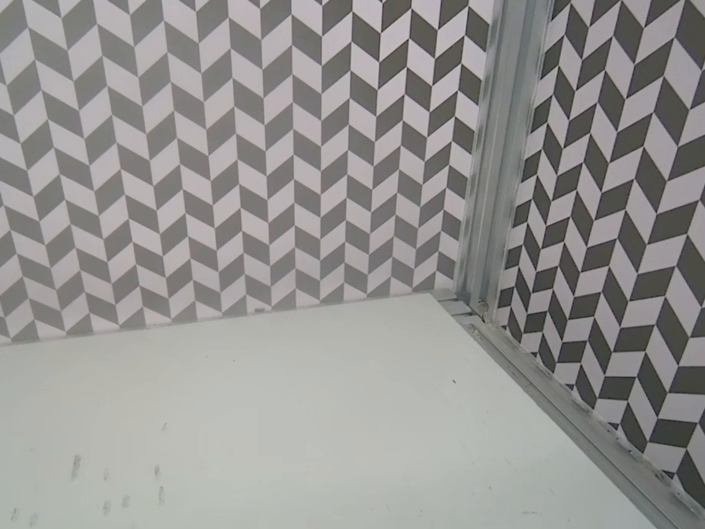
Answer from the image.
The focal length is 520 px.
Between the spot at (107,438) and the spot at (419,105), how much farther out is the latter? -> 18.8 centimeters
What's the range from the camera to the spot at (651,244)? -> 40.3 centimeters
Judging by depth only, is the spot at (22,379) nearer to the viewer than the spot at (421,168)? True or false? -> true
